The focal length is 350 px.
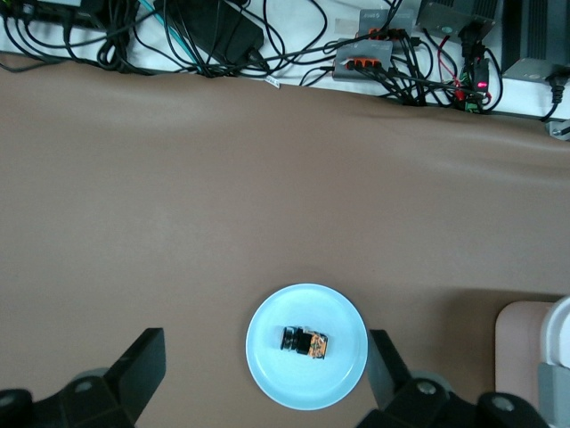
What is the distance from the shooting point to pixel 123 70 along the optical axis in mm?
594

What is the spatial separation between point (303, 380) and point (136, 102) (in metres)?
0.531

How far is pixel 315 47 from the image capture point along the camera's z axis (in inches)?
23.52

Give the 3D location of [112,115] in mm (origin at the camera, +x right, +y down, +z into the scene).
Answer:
(-297, -173, 581)

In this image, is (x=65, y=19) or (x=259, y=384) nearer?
(x=259, y=384)

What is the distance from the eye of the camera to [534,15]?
1.918ft

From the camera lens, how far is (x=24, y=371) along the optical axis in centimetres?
51.9

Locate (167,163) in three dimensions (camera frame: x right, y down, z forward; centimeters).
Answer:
(-20.0, -9.0, 57.3)

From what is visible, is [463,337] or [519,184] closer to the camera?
[463,337]

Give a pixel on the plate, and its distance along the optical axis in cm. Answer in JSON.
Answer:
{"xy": [267, 366], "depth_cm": 53.1}

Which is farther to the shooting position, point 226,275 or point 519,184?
point 519,184

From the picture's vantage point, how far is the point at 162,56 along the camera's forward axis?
1.978ft

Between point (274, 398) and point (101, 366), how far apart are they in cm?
27.0

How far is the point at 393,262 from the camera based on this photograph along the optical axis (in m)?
0.564

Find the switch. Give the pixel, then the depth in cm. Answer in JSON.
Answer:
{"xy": [306, 342], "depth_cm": 51.3}

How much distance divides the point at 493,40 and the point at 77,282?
83.9 cm

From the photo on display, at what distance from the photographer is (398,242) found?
56.9 centimetres

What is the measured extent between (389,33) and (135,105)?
0.451 meters

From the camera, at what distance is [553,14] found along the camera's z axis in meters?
0.585
